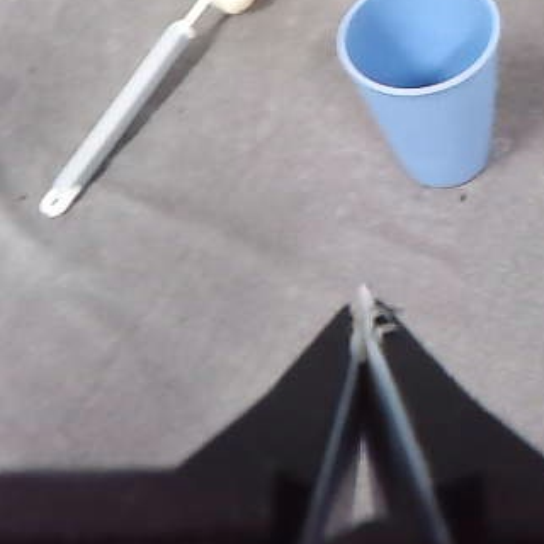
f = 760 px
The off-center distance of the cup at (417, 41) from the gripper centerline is 3cm right.
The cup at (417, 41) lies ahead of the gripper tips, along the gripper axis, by 32cm.
